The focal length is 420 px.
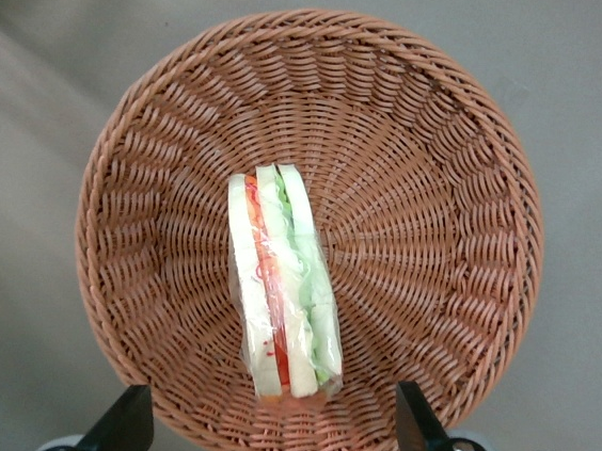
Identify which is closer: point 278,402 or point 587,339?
point 278,402

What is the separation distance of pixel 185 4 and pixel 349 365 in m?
0.29

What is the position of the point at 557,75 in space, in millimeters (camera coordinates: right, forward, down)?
(184, 297, -107)

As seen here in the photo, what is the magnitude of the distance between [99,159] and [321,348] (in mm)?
178

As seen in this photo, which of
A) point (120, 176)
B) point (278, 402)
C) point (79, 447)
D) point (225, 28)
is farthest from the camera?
point (120, 176)

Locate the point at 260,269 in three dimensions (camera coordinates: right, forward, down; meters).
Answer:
(-0.022, 0.230, 0.024)

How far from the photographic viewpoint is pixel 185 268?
30.5cm

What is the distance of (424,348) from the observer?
29.3 cm

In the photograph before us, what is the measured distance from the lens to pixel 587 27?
0.29 metres

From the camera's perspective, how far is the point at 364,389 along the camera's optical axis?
29.6cm

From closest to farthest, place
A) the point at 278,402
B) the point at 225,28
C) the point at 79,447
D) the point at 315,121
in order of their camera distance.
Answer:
the point at 79,447 → the point at 278,402 → the point at 225,28 → the point at 315,121

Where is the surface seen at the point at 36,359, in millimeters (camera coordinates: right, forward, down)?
(-213, 329, 109)

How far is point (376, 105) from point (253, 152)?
0.09 m

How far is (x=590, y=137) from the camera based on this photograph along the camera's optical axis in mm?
298

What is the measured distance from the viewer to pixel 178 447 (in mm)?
328

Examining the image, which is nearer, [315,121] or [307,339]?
[307,339]

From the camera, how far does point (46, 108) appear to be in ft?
1.03

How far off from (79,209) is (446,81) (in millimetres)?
237

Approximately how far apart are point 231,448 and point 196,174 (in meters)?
0.19

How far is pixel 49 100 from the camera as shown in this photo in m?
0.31

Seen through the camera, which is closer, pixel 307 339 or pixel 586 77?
pixel 307 339

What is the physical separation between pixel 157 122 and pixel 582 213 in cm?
30.8

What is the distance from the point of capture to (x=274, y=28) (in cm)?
25.1
